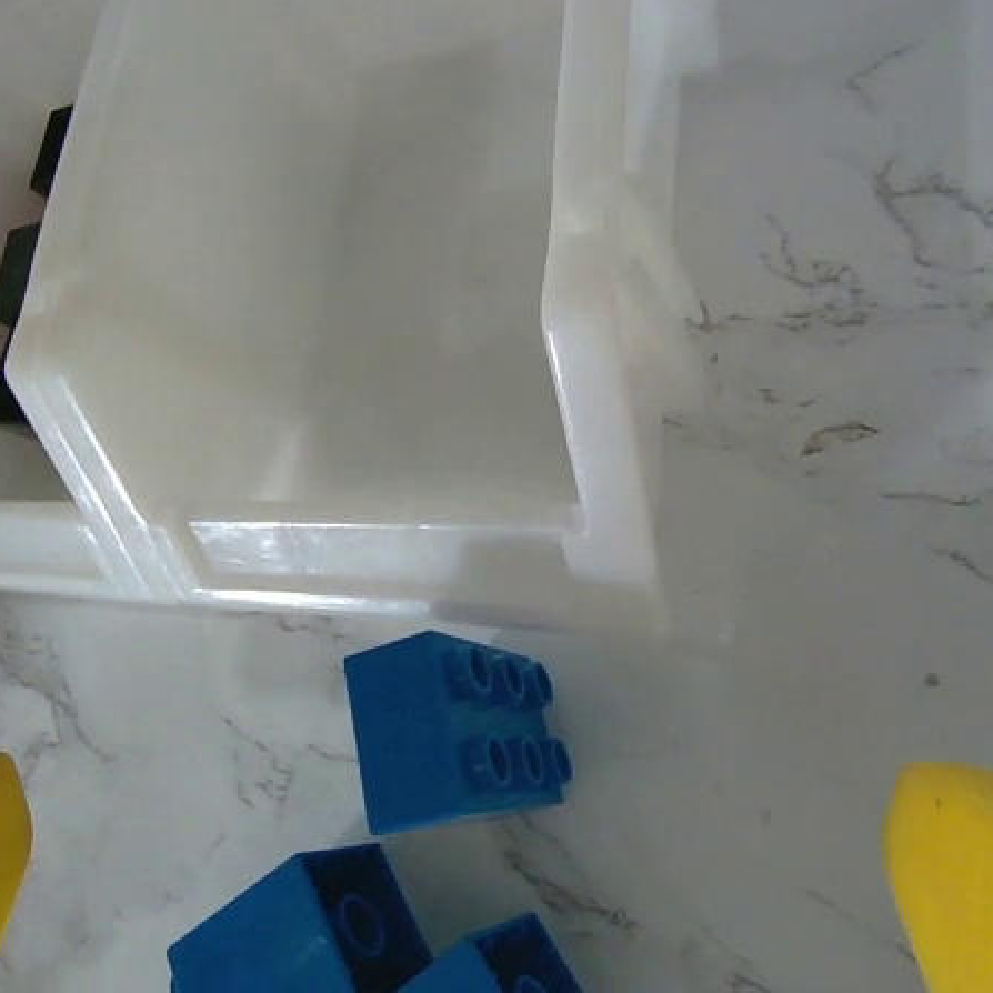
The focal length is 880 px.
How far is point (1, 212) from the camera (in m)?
0.295
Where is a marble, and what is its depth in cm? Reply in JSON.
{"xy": [911, 514], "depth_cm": 16.9}
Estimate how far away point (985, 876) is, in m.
0.078
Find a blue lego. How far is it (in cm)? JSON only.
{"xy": [512, 958], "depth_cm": 16.2}
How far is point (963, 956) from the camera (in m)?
0.081
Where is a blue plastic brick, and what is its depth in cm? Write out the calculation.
Pixel: (447, 709)
Edge pixels: (441, 634), (473, 815)
Size in the image = sqrt((473 - 441)**2 + (815 - 634)**2) = 184 px
Real size ~ 3.1 cm
Depth = focal length * real size / size in the image = 880 * 3.1 / 184 = 14.8 cm
